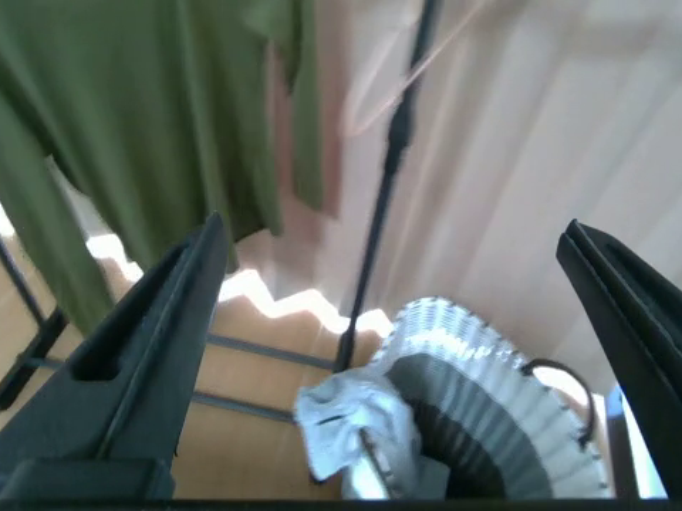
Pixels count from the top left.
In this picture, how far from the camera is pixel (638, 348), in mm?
112mm
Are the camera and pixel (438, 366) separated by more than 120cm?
No
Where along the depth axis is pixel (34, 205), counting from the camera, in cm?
65.1cm
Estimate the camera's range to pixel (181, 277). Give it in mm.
127mm
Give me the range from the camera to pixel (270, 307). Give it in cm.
112.7cm
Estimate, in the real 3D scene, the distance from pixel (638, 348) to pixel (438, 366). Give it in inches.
28.7in
